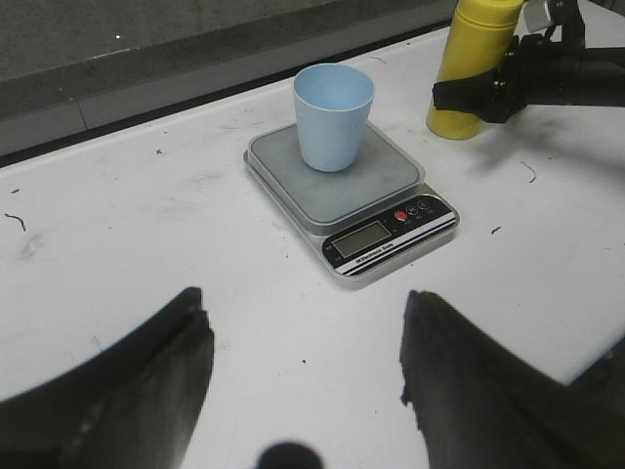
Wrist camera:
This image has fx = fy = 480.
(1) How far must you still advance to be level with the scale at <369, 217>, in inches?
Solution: 13
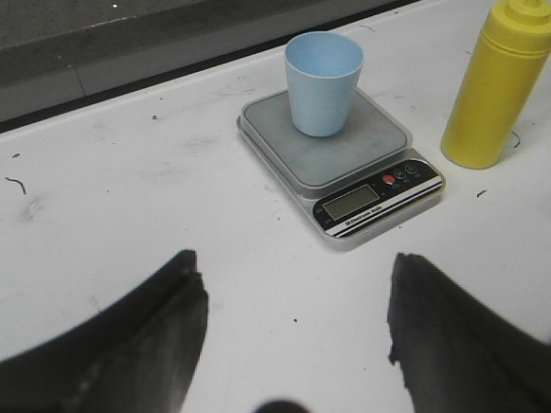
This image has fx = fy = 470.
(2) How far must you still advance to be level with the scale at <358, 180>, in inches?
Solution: 13
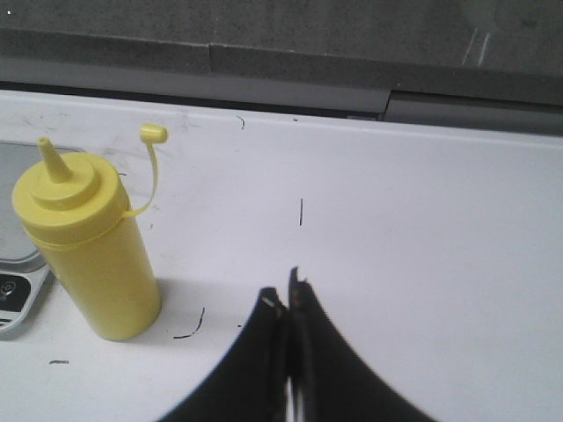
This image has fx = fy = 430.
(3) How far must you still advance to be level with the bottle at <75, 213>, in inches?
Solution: 5
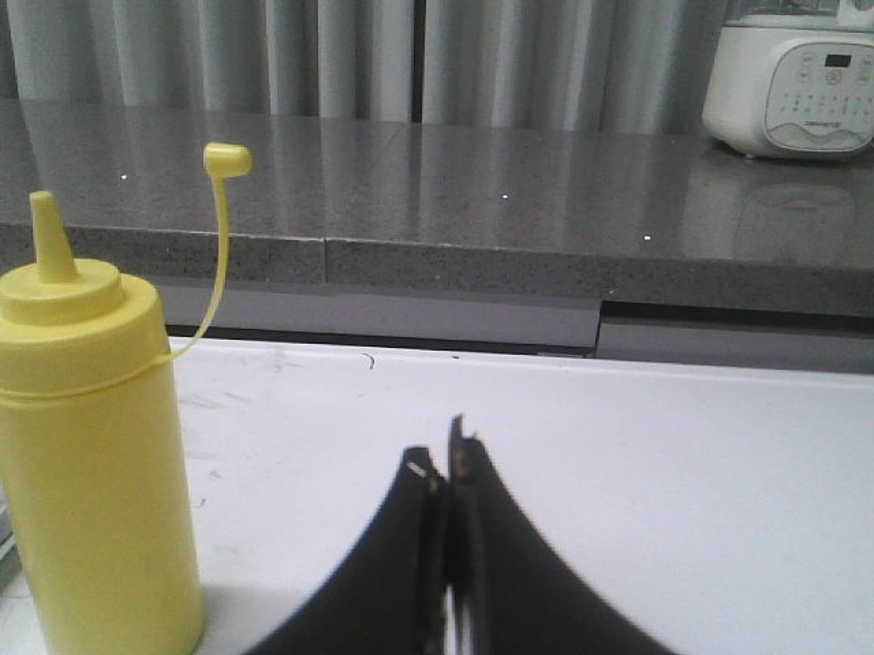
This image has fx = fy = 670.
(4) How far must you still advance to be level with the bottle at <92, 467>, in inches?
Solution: 4
